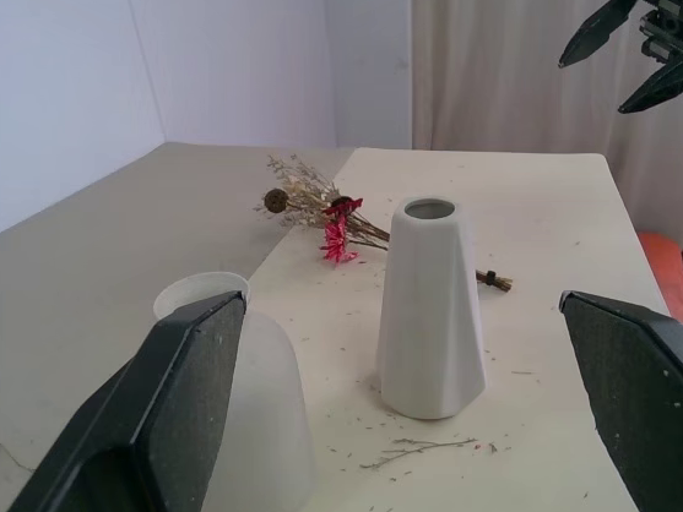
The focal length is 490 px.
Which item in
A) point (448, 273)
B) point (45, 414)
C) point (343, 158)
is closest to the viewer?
point (448, 273)

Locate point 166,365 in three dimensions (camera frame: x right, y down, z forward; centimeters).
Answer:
(-2.5, 1.6, 6.9)

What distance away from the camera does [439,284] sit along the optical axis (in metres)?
0.276

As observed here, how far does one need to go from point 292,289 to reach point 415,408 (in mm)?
203

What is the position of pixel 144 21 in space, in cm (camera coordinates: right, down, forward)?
(-34.6, -41.3, 86.6)

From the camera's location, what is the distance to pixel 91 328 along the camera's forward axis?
0.442 meters

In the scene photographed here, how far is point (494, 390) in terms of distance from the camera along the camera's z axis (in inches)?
13.21

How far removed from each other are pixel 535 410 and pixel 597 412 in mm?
253

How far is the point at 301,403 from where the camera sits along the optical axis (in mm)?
266

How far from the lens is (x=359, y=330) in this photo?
1.339 feet

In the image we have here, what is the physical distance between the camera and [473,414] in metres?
0.319

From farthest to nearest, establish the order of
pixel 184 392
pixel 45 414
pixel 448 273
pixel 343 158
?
pixel 343 158, pixel 45 414, pixel 448 273, pixel 184 392

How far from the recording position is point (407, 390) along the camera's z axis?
303mm

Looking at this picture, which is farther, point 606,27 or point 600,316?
point 606,27

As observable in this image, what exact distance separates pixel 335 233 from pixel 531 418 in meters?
0.258

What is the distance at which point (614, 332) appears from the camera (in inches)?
3.10

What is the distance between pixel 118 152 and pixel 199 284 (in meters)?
0.701

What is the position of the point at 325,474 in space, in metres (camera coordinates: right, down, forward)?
(-0.010, 0.134, 0.290)

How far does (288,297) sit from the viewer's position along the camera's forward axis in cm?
46.4

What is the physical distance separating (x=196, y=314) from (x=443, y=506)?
0.781 feet

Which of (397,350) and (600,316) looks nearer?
(600,316)

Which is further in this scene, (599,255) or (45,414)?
(599,255)

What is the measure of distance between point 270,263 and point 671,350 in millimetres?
469
